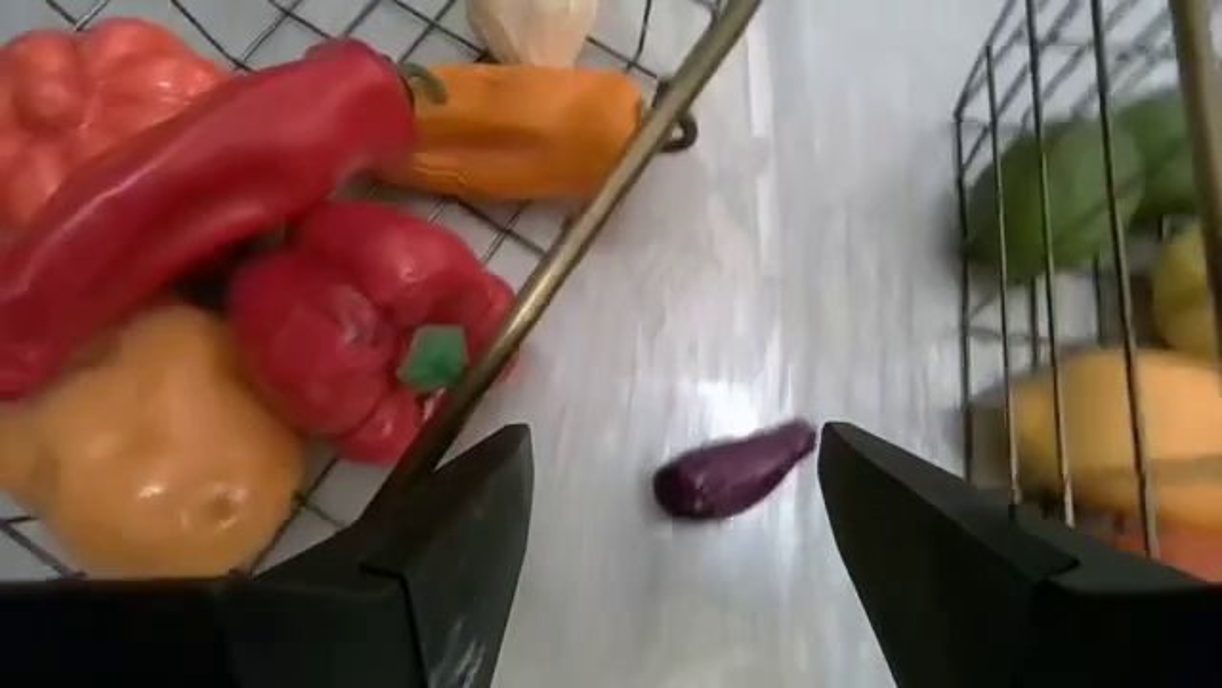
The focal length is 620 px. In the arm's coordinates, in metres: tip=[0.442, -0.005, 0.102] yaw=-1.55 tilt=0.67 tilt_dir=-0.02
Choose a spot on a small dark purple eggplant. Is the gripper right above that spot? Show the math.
Small dark purple eggplant: pixel (732, 474)
Going straight down, the gripper lands at: (636, 497)
Gap right in the picture ≈ 0.030 m
Gap up in the picture ≈ 0.006 m
Picture right, in the arm's axes = (cos(yaw), sin(yaw)) = (cos(-1.55), sin(-1.55)) = (0.021, -1.000)
Picture up, in the arm's axes = (-sin(yaw), cos(yaw)) = (1.000, 0.021)
Move = gap right · picture right + gap up · picture up = 0.030 · (0.021, -1.000) + 0.006 · (1.000, 0.021) = (0.007, -0.030) m
Target = tip + move = (0.442, -0.005) + (0.007, -0.030) = (0.449, -0.035) m
Distance to move = √(0.007² + (-0.030)²) = 0.031 m
Lined up (within 0.02 m)? 0.031 ≥ 0.02, so no
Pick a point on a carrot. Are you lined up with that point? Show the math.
Carrot: pixel (516, 130)
Going straight down, the gripper lands at: (636, 497)
Gap right in the picture ≈ -0.042 m
Gap up in the picture ≈ 0.115 m
Picture right, in the arm's axes = (cos(yaw), sin(yaw)) = (cos(-1.55), sin(-1.55)) = (0.021, -1.000)
Picture up, in the arm's axes = (-sin(yaw), cos(yaw)) = (1.000, 0.021)
Move = gap right · picture right + gap up · picture up = -0.042 · (0.021, -1.000) + 0.115 · (1.000, 0.021) = (0.114, 0.044) m
Target = tip + move = (0.442, -0.005) + (0.114, 0.044) = (0.556, 0.039) m
Distance to move = √(0.114² + 0.044²) = 0.122 m
Lined up (within 0.02 m)? 0.122 ≥ 0.02, so no
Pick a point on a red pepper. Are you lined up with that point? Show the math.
Red pepper: pixel (363, 327)
Going straight down, the gripper lands at: (636, 497)
Gap right in the picture ≈ -0.075 m
Gap up in the picture ≈ 0.039 m
Picture right, in the arm's axes = (cos(yaw), sin(yaw)) = (cos(-1.55), sin(-1.55)) = (0.021, -1.000)
Picture up, in the arm's axes = (-sin(yaw), cos(yaw)) = (1.000, 0.021)
Move = gap right · picture right + gap up · picture up = -0.075 · (0.021, -1.000) + 0.039 · (1.000, 0.021) = (0.037, 0.076) m
Target = tip + move = (0.442, -0.005) + (0.037, 0.076) = (0.479, 0.071) m
Distance to move = √(0.037² + 0.076²) = 0.085 m
Lined up (within 0.02 m)? 0.085 ≥ 0.02, so no
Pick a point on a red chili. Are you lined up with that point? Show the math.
Red chili: pixel (191, 182)
Going straight down, the gripper lands at: (636, 497)
Gap right in the picture ≈ -0.116 m
Gap up in the picture ≈ 0.070 m
Picture right, in the arm's axes = (cos(yaw), sin(yaw)) = (cos(-1.55), sin(-1.55)) = (0.021, -1.000)
Picture up, in the arm's axes = (-sin(yaw), cos(yaw)) = (1.000, 0.021)
Move = gap right · picture right + gap up · picture up = -0.116 · (0.021, -1.000) + 0.070 · (1.000, 0.021) = (0.068, 0.117) m
Target = tip + move = (0.442, -0.005) + (0.068, 0.117) = (0.510, 0.112) m
Distance to move = √(0.068² + 0.117²) = 0.135 m
Lined up (within 0.02 m)? 0.135 ≥ 0.02, so no
